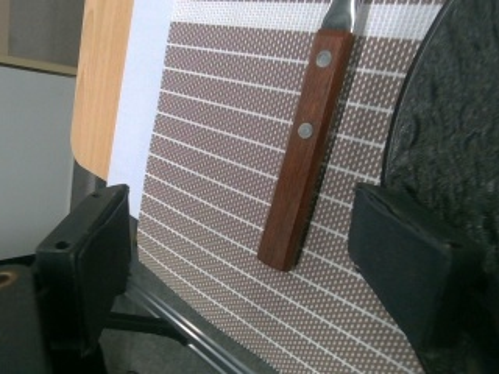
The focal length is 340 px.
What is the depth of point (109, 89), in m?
0.26
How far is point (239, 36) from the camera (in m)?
0.16
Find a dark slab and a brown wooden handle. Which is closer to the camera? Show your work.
Dark slab: at (468, 117), depth ≈ 9.2 cm
Brown wooden handle: at (301, 147), depth ≈ 13.4 cm
Comparison: 9.2 < 13.4
Closer to the camera: dark slab
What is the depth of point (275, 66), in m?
0.15
